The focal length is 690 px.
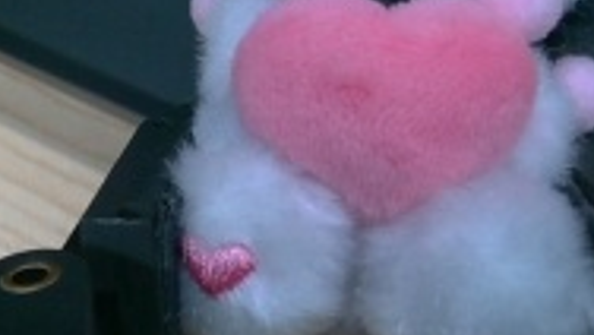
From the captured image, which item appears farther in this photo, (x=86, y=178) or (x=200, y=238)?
(x=86, y=178)

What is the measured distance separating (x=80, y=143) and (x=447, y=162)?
140mm

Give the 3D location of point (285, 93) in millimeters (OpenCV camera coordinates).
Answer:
(-1, -7, 61)

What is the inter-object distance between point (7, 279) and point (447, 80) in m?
0.048

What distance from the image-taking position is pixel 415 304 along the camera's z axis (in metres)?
0.065

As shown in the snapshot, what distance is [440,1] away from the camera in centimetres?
6.2

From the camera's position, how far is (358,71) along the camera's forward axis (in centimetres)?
5.9

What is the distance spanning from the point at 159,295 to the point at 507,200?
0.121 ft

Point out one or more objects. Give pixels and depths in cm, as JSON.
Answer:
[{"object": "small white plush toy", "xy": [406, 55], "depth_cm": 5.9}]

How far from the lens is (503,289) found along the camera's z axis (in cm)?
6.3

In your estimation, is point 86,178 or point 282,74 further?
point 86,178

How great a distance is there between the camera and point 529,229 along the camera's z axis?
0.066m

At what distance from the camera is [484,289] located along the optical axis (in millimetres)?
63

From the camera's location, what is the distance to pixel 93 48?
18.7cm

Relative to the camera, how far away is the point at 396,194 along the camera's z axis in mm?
64

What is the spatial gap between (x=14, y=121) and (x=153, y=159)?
115mm

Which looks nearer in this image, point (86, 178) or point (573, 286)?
point (573, 286)

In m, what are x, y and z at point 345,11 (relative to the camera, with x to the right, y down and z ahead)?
(0.004, -0.014, 0.061)
